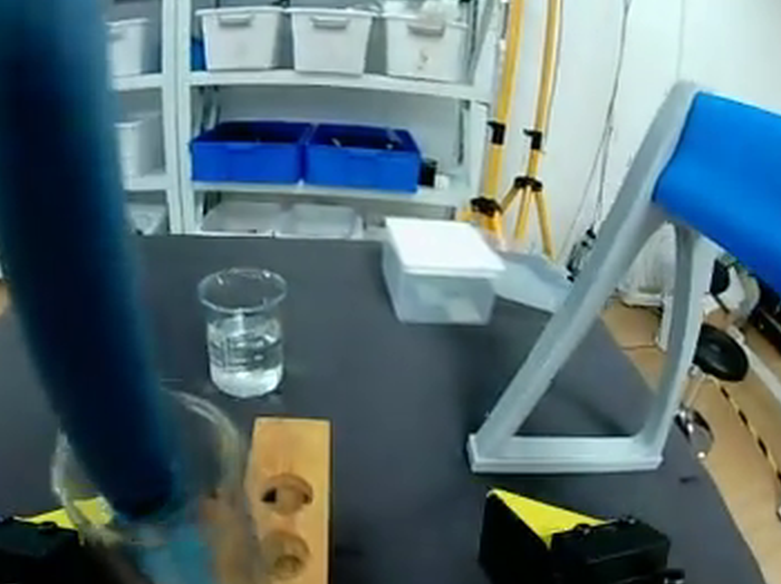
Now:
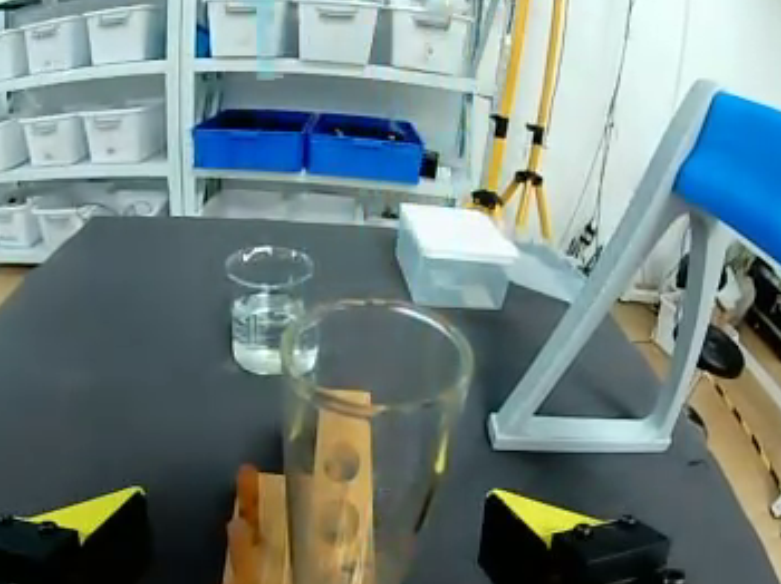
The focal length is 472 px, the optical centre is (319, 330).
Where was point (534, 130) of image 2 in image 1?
[532, 135]
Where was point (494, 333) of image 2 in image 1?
[480, 348]
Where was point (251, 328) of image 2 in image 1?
[225, 351]
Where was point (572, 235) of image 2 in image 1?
[573, 240]
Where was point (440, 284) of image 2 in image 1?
[425, 299]
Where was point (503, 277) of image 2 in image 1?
[489, 290]
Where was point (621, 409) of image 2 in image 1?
[610, 425]
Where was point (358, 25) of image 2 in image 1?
[352, 34]
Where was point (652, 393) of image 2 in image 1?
[644, 407]
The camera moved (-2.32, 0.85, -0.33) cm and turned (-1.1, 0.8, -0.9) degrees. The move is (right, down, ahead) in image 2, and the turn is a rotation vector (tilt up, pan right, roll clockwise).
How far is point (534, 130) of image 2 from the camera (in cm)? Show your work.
Same point in image 1: (532, 135)
Lens distortion: too large to triangulate
Depth by eye ≈ 161.3 cm
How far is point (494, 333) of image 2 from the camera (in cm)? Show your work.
Same point in image 1: (480, 348)
Lens distortion: too large to triangulate
Depth by eye ≈ 43.6 cm
